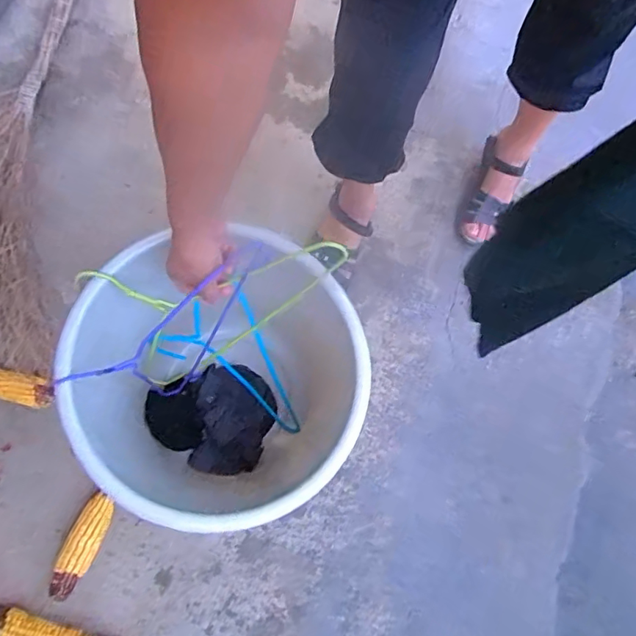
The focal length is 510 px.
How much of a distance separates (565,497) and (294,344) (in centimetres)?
55.6

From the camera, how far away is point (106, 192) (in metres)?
0.952

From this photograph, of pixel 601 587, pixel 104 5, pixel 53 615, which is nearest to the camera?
pixel 53 615

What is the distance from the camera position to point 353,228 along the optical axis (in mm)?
923

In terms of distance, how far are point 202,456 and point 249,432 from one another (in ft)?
0.264

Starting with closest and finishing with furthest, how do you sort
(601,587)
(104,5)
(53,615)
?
(53,615), (601,587), (104,5)

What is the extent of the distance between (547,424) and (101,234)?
0.886m

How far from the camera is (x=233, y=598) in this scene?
0.787m

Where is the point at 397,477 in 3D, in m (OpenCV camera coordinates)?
(0.135, 0.271, 0.865)

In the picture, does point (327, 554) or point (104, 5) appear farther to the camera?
point (104, 5)

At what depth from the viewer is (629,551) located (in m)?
0.933

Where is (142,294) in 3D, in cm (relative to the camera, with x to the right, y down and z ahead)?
(-21.2, -2.8, 61.5)

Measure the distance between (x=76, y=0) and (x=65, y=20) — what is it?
2.10 inches

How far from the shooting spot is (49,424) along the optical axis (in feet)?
2.690

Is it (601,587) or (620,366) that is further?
(620,366)

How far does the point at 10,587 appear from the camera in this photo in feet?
2.425

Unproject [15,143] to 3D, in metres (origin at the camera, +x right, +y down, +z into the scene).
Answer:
(-0.523, -0.301, 0.879)

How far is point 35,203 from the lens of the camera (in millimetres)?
872

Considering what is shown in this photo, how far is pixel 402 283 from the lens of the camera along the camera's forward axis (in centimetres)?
97.1

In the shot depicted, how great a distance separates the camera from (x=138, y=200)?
0.979 m

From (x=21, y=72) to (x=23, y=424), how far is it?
2.131 feet

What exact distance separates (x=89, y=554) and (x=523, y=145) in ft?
3.182
